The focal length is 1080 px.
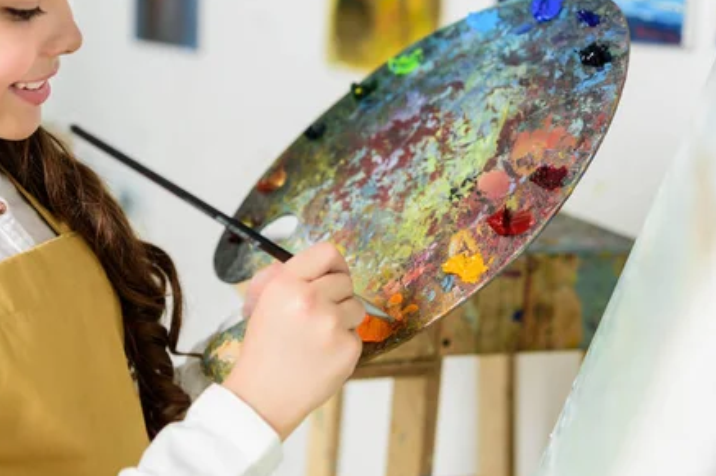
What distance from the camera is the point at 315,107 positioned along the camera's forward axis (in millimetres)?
2305

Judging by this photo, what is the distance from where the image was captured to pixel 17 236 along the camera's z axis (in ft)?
3.15

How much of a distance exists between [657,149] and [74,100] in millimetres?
2413

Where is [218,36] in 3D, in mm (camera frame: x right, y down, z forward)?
(-342, -496, 2648)

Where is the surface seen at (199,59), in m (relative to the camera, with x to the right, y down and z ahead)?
(-0.40, -0.45, 2.74)

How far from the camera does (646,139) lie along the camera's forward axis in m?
1.54

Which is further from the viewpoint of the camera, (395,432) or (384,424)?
(384,424)

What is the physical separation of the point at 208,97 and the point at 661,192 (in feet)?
7.36

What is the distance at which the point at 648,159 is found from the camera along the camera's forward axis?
154 cm

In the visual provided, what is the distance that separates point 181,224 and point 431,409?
1.57 metres

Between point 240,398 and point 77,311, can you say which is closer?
point 240,398

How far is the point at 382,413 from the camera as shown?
231 centimetres

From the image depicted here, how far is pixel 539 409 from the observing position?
1.94m

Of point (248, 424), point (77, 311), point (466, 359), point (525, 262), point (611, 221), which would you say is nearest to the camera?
point (248, 424)

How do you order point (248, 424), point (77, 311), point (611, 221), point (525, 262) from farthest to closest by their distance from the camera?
point (611, 221) > point (525, 262) > point (77, 311) > point (248, 424)

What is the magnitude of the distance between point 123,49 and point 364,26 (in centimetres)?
126

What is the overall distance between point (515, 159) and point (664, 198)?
10.3 inches

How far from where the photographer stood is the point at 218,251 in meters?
1.08

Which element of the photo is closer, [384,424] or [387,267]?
[387,267]

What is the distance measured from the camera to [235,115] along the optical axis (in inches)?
103

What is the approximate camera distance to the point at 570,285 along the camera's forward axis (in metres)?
1.39

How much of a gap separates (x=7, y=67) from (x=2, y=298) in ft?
0.64

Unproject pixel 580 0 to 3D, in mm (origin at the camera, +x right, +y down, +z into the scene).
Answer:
(184, -196, 877)
